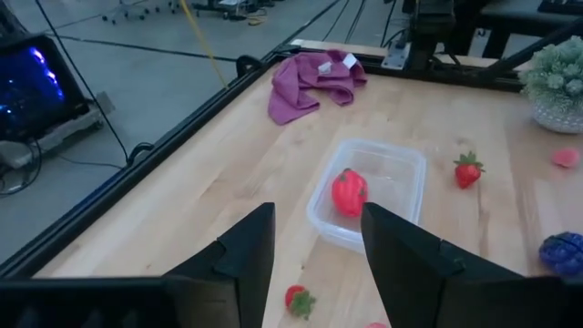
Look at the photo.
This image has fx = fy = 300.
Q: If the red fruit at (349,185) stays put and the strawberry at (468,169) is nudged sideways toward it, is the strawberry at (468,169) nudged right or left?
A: left
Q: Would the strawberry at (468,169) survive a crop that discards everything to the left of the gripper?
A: yes
